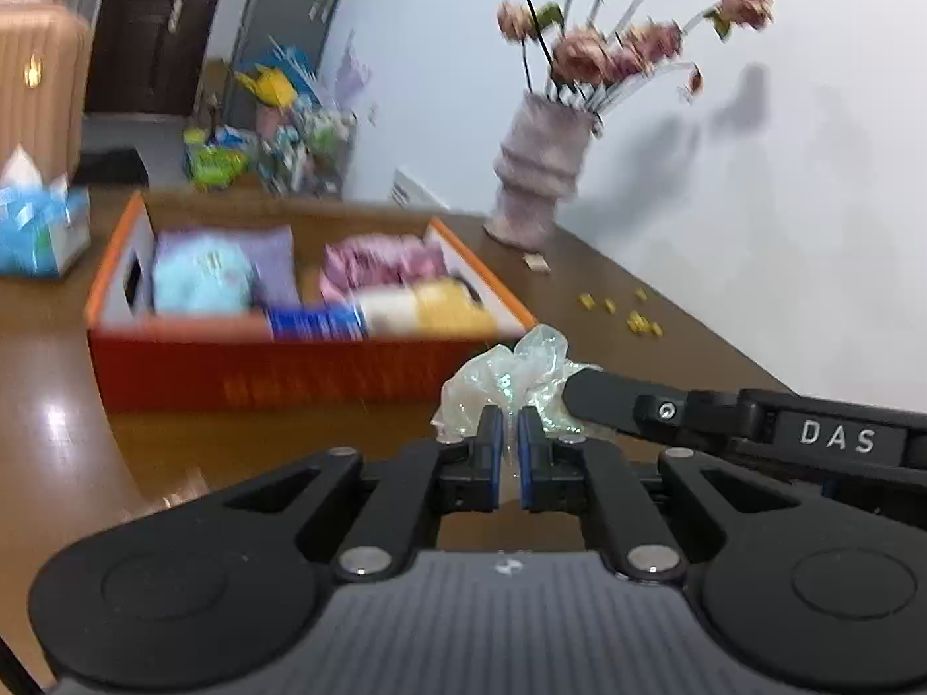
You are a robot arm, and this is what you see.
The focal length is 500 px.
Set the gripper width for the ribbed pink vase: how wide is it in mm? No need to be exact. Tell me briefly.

131 mm or so.

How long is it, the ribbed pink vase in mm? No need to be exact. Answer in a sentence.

That's around 236 mm.

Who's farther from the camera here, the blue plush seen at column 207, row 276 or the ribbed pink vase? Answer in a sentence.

I think the ribbed pink vase.

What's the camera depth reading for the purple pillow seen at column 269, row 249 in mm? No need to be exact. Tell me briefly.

Depth: 429 mm.

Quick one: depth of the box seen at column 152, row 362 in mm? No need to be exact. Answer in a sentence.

The camera is 236 mm from the box seen at column 152, row 362.

